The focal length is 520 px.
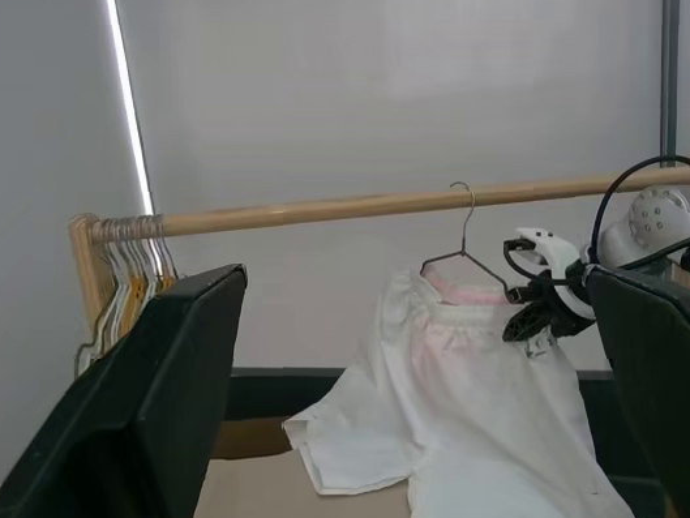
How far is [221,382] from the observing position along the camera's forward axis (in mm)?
88

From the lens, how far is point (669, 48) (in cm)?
91.5

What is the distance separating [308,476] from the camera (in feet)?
2.075

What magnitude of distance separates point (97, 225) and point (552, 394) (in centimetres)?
59.5

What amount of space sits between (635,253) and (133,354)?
0.427 meters

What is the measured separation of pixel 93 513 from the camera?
0.063 m

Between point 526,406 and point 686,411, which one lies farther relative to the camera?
point 526,406

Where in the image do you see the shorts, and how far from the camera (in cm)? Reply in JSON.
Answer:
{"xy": [471, 398], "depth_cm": 62.5}

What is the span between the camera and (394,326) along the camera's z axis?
2.356ft

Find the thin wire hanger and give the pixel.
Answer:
(453, 259)

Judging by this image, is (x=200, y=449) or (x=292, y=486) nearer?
(x=200, y=449)

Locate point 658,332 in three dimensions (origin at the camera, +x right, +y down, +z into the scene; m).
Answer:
(0.050, 0.012, 0.079)

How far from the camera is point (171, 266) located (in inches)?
27.10

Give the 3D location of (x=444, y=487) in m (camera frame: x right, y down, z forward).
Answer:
(0.111, 0.257, 0.573)

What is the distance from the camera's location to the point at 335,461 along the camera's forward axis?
649 mm

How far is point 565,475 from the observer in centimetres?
53.8

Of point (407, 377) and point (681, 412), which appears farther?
point (407, 377)

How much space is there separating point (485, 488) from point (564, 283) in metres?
0.260

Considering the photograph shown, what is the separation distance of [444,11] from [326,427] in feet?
2.637
